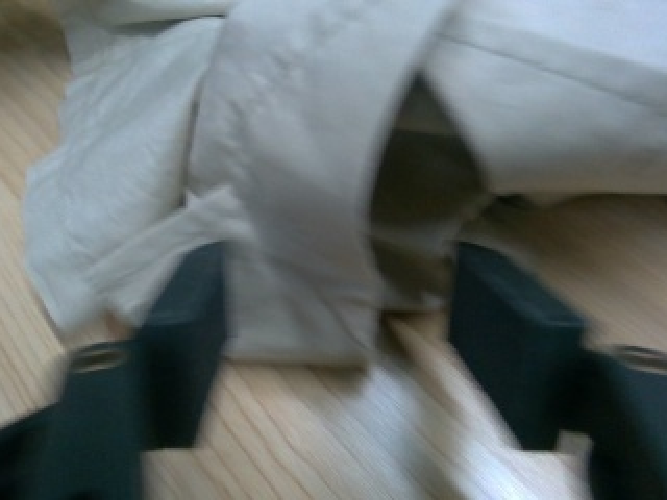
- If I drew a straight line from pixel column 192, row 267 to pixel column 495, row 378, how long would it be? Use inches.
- 2.3 in
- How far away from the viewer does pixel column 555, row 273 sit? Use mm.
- 141 mm
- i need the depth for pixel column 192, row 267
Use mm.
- 84 mm
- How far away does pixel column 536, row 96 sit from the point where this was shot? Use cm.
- 9.3 cm
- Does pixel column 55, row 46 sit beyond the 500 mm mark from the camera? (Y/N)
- N
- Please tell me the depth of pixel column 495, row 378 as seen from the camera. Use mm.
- 80 mm
